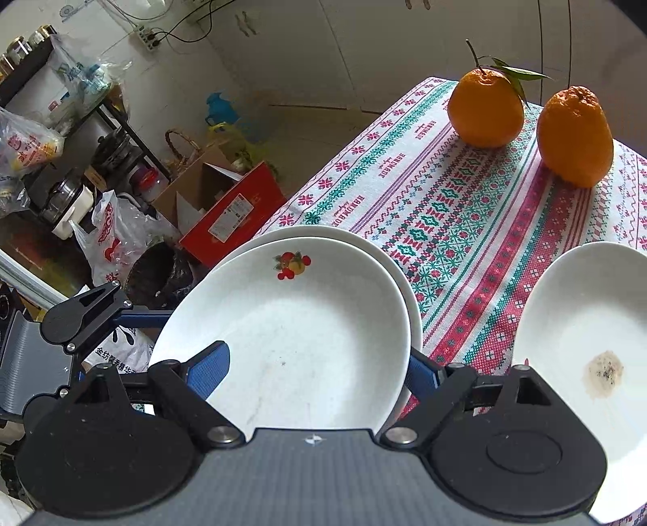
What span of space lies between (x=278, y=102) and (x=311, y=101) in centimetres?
26.4

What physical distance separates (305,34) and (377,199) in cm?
113.6

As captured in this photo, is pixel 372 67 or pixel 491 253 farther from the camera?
pixel 372 67

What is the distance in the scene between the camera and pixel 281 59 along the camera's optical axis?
1.14 m

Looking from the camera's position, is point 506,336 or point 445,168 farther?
point 445,168

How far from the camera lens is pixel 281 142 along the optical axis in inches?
57.68

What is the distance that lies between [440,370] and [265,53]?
1554 millimetres

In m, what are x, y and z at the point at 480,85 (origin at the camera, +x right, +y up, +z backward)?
(0.149, 0.171, -0.197)

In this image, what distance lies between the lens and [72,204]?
2.923 ft

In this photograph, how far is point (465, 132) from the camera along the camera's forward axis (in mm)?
242

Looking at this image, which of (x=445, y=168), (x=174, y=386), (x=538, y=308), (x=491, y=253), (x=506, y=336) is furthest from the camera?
(x=445, y=168)

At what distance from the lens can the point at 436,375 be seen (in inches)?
3.95

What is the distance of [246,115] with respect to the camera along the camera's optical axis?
1484mm

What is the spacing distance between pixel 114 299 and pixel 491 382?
266 mm

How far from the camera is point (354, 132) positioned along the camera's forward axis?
1.28 m

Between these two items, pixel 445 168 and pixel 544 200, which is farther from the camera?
pixel 445 168

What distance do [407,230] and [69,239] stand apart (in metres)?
1.38

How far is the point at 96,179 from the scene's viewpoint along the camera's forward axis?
102.5 centimetres

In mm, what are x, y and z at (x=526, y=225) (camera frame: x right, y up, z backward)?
(172, 42, -197)

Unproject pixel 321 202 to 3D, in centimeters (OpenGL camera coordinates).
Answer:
(0.8, 7.3, -28.5)

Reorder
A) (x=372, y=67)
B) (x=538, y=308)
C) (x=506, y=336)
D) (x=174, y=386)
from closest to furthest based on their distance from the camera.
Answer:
(x=174, y=386) → (x=538, y=308) → (x=506, y=336) → (x=372, y=67)

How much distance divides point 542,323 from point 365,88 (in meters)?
1.20

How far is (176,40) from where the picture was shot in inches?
43.21
